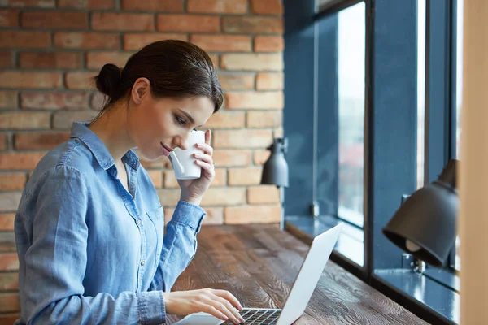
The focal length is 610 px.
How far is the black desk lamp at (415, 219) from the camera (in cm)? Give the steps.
Opposite edges: (443, 168), (443, 265)
Physical size ≈ 16.2 cm
Size in pixels = 265 − 168 = 97 px
Depth = focal length × physical size / size in pixels = 610 × 16.2 / 97 = 101.9 cm
